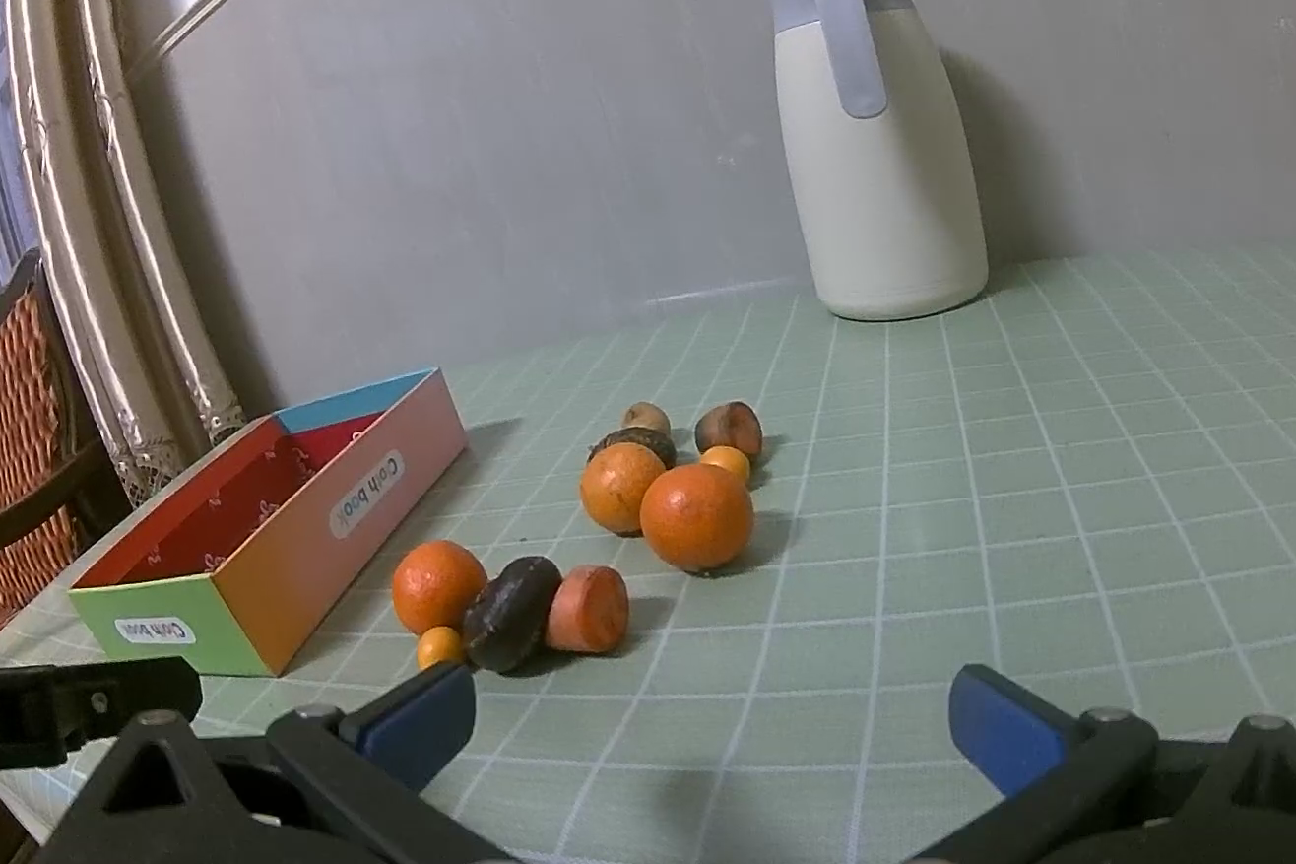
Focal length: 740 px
Edge to edge, the orange at <696, 513> spans 1.6 inches.
In camera coordinates, the box at <231, 571> has a depth of 10.5 inches.
